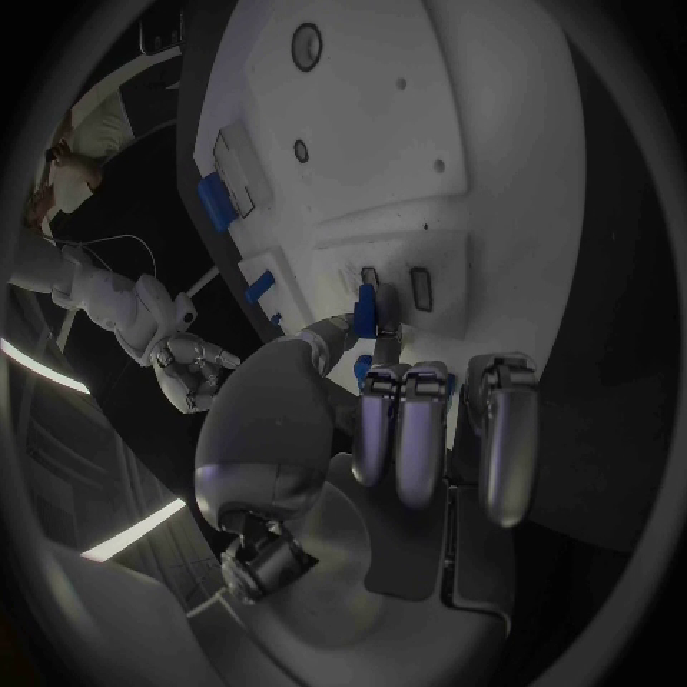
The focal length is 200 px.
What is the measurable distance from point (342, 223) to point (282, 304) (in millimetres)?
154

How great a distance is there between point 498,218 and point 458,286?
0.034 m

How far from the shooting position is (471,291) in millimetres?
91

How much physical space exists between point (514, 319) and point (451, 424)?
0.122 metres

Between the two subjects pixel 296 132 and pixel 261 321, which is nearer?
pixel 296 132

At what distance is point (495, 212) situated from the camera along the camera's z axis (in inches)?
2.41

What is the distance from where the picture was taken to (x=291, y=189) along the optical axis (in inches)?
5.26

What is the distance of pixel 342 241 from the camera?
0.130 meters

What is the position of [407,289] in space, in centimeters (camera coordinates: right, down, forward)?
(3.7, -2.7, 11.2)

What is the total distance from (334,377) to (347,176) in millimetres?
274

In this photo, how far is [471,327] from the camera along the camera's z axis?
10.3 cm

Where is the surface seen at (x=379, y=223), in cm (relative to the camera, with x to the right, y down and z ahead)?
(2.0, -5.8, 10.7)

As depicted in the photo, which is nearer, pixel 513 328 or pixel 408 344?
pixel 513 328

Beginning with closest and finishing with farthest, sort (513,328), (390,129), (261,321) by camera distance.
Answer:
(390,129) → (513,328) → (261,321)

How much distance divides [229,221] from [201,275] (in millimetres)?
1038

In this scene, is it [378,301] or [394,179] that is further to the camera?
[378,301]

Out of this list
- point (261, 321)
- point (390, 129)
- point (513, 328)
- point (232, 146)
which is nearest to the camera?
point (390, 129)

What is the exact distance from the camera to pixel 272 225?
18.1 cm

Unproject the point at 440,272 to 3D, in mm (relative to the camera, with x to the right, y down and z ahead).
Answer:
(48, -30, 91)

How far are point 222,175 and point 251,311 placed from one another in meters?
0.396

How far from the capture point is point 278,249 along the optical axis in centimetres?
19.6

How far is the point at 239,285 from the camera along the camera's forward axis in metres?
0.447

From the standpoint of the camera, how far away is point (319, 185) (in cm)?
10.6
